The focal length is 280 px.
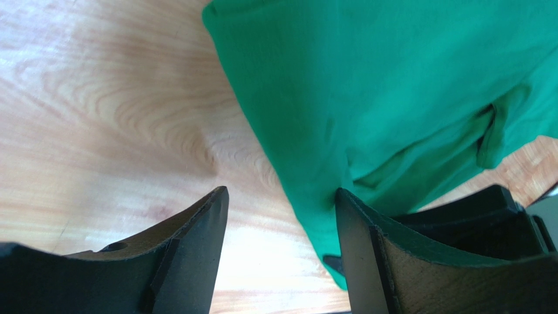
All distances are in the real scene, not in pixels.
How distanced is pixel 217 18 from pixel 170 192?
0.092 m

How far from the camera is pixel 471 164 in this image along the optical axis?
0.261 metres

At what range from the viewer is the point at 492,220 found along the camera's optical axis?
17.9 cm

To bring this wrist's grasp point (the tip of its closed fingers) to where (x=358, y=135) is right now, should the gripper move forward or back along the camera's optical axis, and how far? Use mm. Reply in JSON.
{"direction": "forward", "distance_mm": 33}

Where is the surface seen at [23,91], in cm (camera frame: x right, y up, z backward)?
(-9.5, 2.5, -10.2)

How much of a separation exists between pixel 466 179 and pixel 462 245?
3.89 inches

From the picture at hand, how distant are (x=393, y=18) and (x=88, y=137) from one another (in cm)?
15.7

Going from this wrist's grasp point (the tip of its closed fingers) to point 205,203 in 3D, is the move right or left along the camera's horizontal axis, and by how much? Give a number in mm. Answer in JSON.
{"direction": "left", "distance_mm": 31}

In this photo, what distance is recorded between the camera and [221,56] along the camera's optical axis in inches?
4.80

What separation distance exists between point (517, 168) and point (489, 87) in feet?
0.636

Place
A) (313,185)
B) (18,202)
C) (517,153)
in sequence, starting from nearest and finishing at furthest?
1. (18,202)
2. (313,185)
3. (517,153)

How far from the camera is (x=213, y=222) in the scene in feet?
0.376

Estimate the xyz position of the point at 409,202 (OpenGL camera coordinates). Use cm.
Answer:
(11.1, -3.7, -24.7)

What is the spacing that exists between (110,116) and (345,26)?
0.379 ft

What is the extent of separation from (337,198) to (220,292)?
0.146m

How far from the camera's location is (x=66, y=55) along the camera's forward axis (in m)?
0.102

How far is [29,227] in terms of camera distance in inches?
5.20

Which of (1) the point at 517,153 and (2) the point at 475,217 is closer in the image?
(2) the point at 475,217

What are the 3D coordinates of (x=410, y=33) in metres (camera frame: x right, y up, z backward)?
(0.070, 0.069, -0.154)

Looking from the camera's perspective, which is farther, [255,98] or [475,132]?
[475,132]

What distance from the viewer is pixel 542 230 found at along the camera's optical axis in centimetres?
16.8

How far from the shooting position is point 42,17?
0.094 meters

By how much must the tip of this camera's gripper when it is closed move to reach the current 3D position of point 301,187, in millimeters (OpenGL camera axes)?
(12, 3, -20)

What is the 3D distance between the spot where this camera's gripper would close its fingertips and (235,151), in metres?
0.036

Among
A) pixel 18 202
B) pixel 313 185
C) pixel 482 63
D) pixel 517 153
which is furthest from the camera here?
pixel 517 153

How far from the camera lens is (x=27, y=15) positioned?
3.62 inches

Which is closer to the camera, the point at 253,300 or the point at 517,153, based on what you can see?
the point at 253,300
